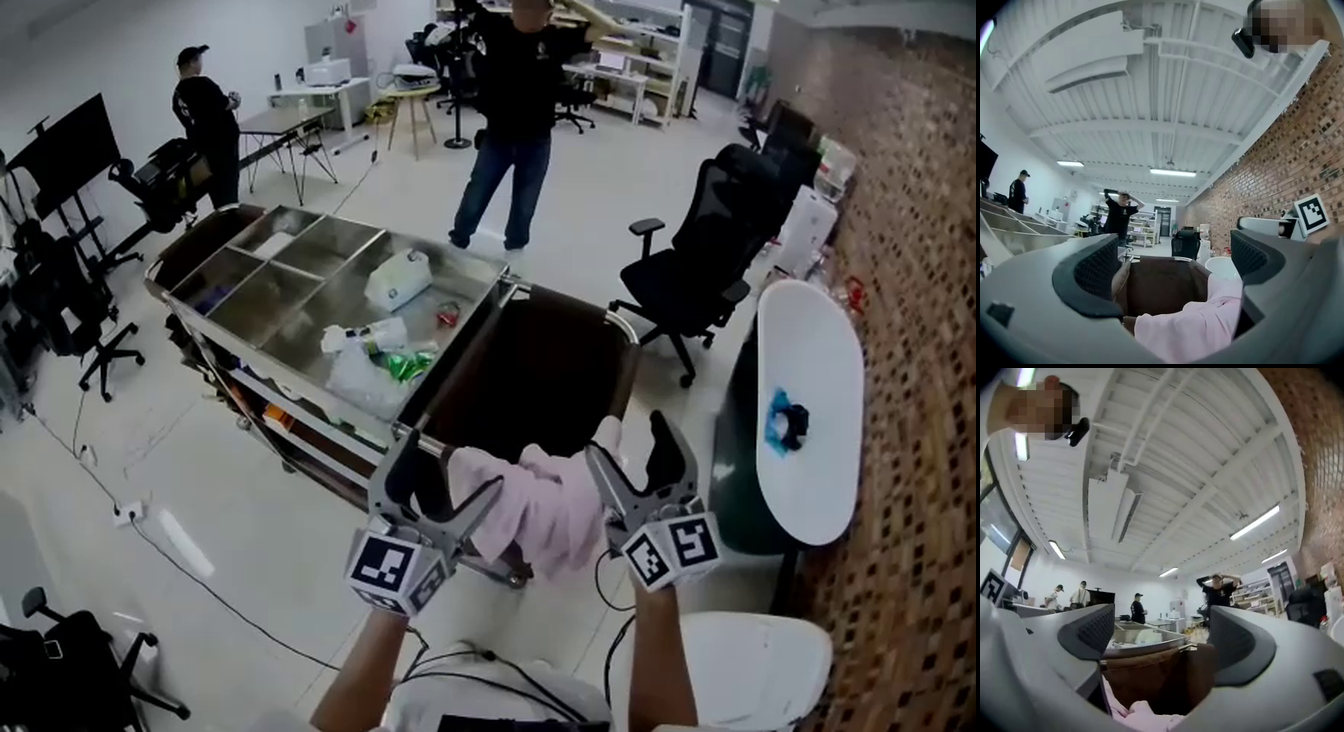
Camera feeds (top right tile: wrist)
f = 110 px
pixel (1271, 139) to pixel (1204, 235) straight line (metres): 2.59
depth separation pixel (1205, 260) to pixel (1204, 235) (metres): 0.39
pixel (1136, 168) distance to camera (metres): 3.42
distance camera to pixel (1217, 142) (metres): 2.03
